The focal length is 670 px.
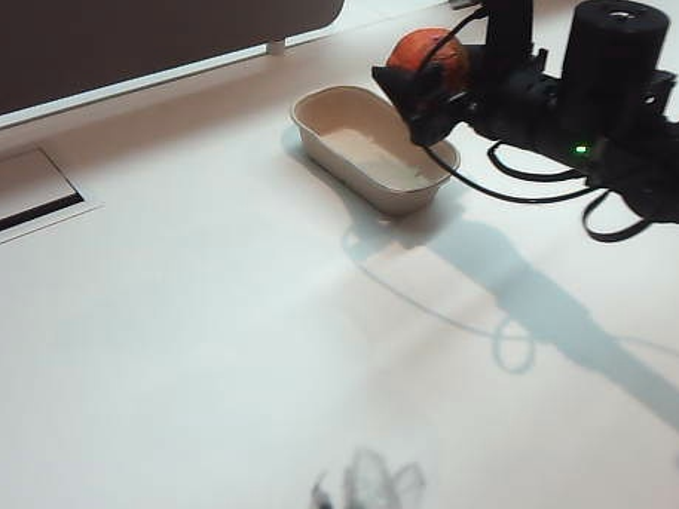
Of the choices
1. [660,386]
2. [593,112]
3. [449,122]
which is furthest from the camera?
[660,386]

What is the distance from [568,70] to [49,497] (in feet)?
1.462

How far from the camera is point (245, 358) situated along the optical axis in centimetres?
55.3

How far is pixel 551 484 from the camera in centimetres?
49.4

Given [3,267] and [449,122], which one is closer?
[449,122]

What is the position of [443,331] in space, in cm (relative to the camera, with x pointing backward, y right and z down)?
(-58.8, 9.2, 6.8)

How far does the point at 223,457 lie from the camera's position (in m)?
0.491

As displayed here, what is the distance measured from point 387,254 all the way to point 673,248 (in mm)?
314

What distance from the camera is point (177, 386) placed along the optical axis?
1.737ft

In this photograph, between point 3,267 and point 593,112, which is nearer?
point 593,112

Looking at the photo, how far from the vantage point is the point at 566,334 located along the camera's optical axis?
597mm

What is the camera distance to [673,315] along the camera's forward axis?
62.7 centimetres

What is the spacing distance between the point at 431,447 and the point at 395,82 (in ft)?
0.930

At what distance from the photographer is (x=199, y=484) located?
18.77 inches

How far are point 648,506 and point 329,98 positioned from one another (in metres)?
0.513

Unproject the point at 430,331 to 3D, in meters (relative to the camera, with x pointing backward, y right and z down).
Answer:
(-0.587, 0.080, 0.068)

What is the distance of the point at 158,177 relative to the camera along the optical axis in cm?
69.6

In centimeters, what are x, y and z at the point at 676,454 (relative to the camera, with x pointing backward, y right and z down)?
(-52.0, 27.0, 16.1)

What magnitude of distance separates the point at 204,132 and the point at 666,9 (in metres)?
0.845

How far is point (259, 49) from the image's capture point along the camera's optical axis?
0.879m

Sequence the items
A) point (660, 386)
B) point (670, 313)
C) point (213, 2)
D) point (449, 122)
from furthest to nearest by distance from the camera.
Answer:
point (213, 2) > point (670, 313) > point (660, 386) > point (449, 122)

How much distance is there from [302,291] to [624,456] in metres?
0.302

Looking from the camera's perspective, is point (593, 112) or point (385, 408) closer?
point (593, 112)
